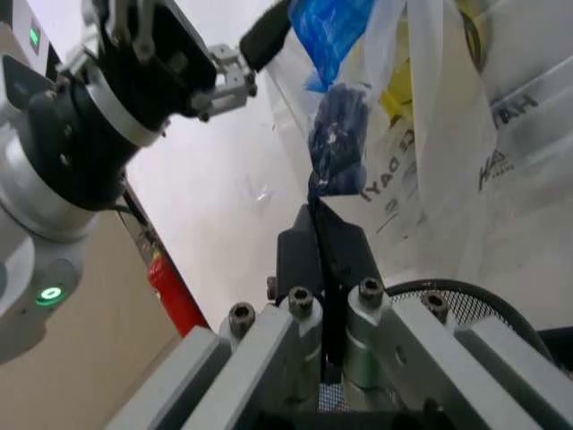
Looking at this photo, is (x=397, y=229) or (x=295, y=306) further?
(x=397, y=229)

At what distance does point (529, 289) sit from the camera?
38.9 centimetres

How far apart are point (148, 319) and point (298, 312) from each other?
2175 mm

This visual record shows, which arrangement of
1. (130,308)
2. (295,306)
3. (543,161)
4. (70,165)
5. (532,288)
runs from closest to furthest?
(295,306) → (70,165) → (543,161) → (532,288) → (130,308)

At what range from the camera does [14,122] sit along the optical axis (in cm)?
20.9

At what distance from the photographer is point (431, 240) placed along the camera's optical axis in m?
0.40

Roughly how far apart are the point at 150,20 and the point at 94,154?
76 millimetres

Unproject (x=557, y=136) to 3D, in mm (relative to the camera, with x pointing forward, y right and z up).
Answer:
(312, 301, 66)

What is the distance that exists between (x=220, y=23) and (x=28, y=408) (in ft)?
6.11

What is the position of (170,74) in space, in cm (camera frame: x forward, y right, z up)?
(17.9, -6.9, 6.6)

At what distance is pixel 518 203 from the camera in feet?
1.14

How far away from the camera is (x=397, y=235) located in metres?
0.42

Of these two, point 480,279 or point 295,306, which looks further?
point 480,279

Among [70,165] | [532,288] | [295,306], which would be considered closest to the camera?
[295,306]

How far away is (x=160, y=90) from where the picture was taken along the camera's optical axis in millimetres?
182

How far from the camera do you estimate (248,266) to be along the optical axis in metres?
0.71

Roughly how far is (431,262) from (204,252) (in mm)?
568

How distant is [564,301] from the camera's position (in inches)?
14.65

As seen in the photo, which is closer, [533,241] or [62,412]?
[533,241]

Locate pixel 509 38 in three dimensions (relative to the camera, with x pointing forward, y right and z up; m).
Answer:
(0.306, 0.245, 0.144)

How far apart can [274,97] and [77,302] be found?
182.4 cm

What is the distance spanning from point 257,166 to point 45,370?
174.9 cm

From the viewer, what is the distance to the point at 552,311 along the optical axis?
1.259 feet
